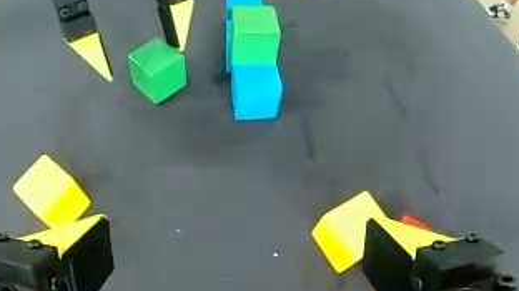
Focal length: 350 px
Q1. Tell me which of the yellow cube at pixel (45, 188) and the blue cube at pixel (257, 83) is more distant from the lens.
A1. The blue cube.

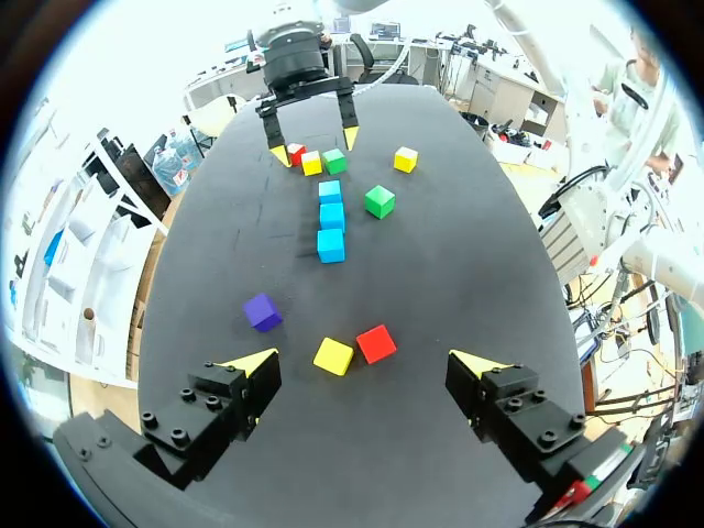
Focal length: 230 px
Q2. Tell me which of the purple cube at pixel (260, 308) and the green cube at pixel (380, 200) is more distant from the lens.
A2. The green cube.

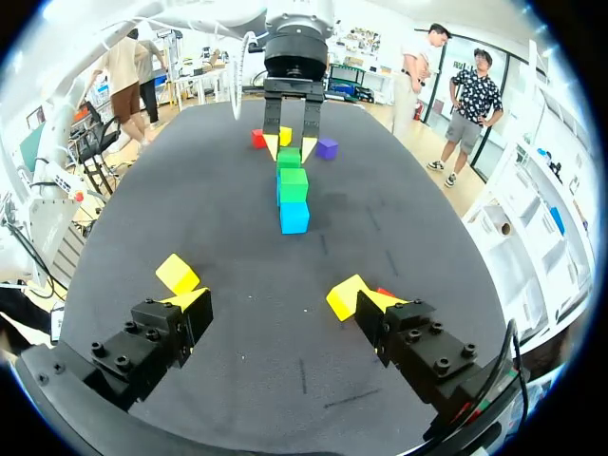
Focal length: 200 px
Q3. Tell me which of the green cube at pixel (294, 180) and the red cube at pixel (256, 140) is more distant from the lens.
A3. The red cube.

